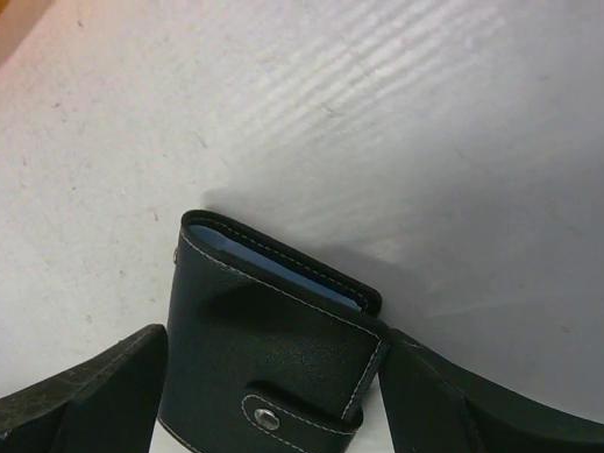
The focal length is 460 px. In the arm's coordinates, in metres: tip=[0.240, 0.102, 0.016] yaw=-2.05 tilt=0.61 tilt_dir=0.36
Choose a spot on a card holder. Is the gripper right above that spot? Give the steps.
Card holder: pixel (277, 338)
Where the gripper would land: (272, 335)
Gap right in the picture ~ 0.003 m
Gap up in the picture ~ 0.001 m
Picture right, in the arm's axes = (cos(yaw), sin(yaw)) = (cos(-2.05), sin(-2.05)) = (-0.461, -0.887)
Picture up, in the arm's axes = (-sin(yaw), cos(yaw)) = (0.887, -0.461)
Move = gap right * picture right + gap up * picture up = 0.003 * (-0.461, -0.887) + 0.001 * (0.887, -0.461) = (0.000, -0.003) m
Target = tip + move = (0.240, 0.102) + (0.000, -0.003) = (0.240, 0.099) m
Length of the move = sqrt(0.000**2 + (-0.003)**2) = 0.003 m
Lined up (within 0.02 m)? 0.003 < 0.02, so yes
